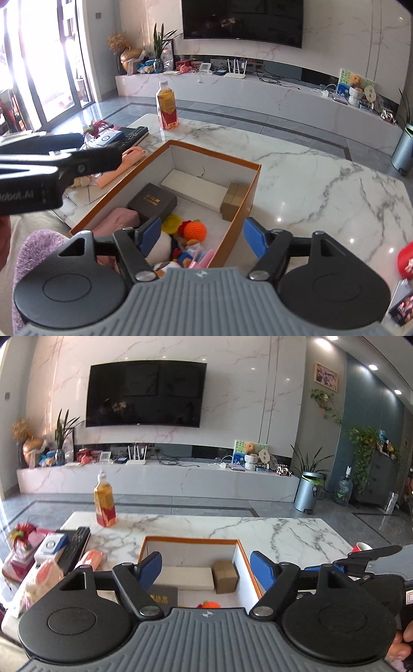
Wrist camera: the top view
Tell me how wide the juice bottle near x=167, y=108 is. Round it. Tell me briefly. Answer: Around 7 centimetres, I'd say.
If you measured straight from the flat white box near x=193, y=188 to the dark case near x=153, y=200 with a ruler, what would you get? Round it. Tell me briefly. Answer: I'd say 10 centimetres.
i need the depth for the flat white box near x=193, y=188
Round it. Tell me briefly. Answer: The camera is 44 centimetres from the flat white box near x=193, y=188.
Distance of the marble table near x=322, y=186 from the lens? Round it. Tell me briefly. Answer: 47 centimetres from the camera.
